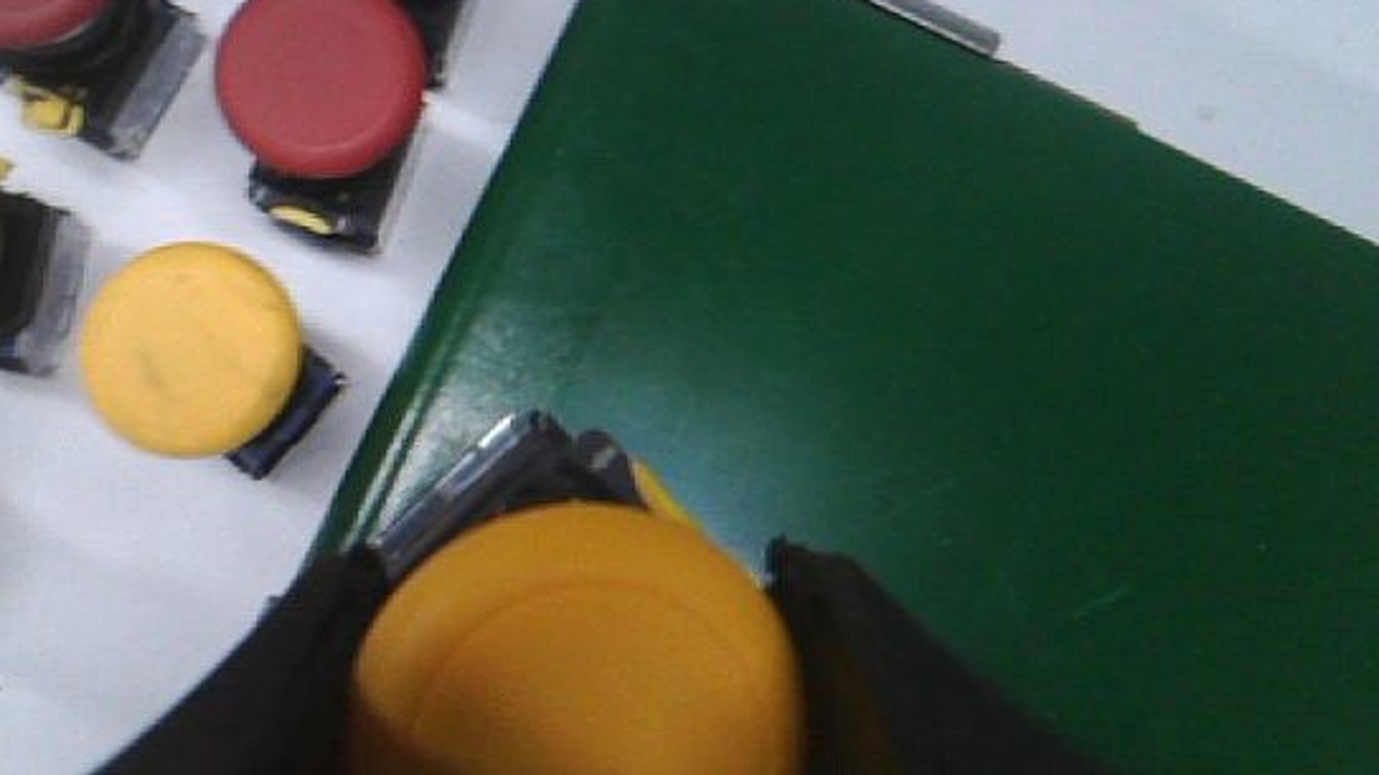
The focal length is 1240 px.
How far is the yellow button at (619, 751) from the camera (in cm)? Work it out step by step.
Actual span ~ 3.8 cm
Edges: (350, 736), (802, 762)
Span in pixels = sqrt((802 - 350)**2 + (762 - 736)**2) = 453 px
Distance = focal length * actual span / span in pixels = 1240 * 3.8 / 453 = 10.4 cm
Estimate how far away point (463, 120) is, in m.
0.307
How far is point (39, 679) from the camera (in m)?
0.282
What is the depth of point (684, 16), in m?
0.242
